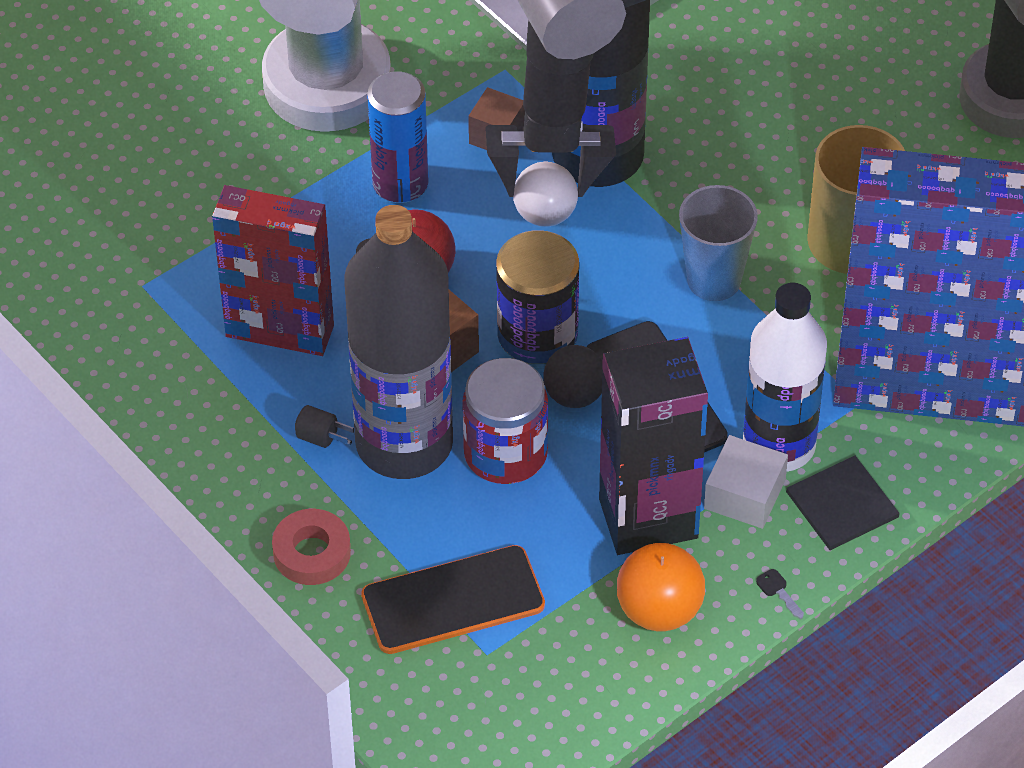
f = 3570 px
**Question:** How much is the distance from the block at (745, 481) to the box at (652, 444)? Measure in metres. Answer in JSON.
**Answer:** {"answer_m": 0.15}

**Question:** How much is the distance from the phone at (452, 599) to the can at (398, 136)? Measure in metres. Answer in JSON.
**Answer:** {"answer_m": 0.46}

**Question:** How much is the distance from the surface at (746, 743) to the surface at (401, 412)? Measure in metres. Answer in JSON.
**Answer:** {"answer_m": 0.88}

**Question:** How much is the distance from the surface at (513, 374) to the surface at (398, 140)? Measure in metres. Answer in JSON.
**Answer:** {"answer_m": 0.29}

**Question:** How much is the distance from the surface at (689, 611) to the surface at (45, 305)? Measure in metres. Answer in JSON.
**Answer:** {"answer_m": 0.69}

